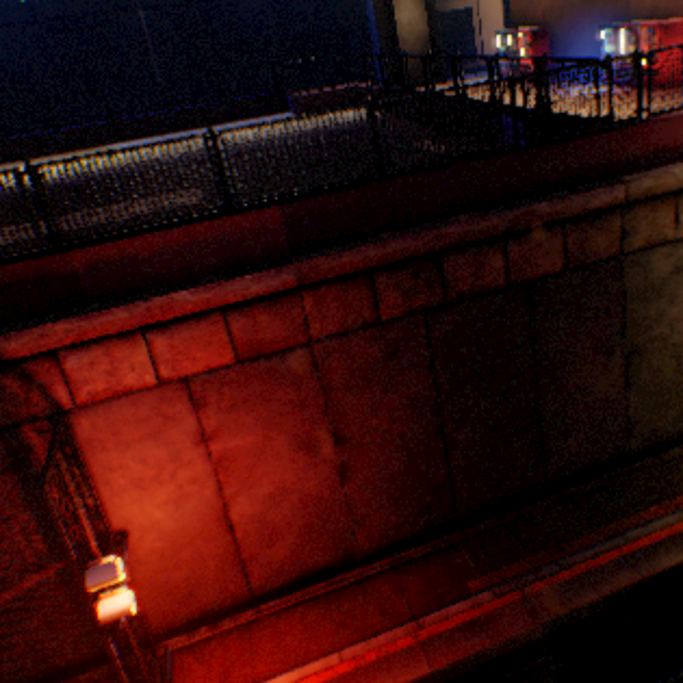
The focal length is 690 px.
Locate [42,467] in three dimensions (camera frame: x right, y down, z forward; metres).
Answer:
(-4.44, 1.86, 11.51)

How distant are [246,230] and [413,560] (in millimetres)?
7087

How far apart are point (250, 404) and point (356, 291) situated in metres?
2.56

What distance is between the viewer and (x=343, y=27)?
40737mm

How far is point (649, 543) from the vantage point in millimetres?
12514

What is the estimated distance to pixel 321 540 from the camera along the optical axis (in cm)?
1327

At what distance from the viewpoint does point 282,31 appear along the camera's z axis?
4016 centimetres

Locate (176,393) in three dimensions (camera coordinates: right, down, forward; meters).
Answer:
(-2.51, 0.77, 11.54)

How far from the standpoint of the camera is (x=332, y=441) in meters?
12.5

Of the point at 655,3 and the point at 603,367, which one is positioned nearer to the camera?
the point at 603,367

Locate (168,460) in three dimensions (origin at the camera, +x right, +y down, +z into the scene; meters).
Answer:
(-2.71, 1.88, 11.95)

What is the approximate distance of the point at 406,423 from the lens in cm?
1275

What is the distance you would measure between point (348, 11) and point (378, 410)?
35.2 m

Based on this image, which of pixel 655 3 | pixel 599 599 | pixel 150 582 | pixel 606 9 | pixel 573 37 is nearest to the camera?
pixel 599 599

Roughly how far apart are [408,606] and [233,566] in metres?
3.19

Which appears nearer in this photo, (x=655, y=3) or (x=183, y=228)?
(x=183, y=228)

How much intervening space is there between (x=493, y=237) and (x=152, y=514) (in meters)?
7.34

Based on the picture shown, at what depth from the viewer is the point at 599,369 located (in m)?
13.4

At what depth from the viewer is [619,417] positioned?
1394cm

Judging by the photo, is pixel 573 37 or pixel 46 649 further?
pixel 573 37

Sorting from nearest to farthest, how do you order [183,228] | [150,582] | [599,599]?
[183,228] < [599,599] < [150,582]

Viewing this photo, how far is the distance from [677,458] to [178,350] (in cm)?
1048

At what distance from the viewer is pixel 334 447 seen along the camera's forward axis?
12594 mm
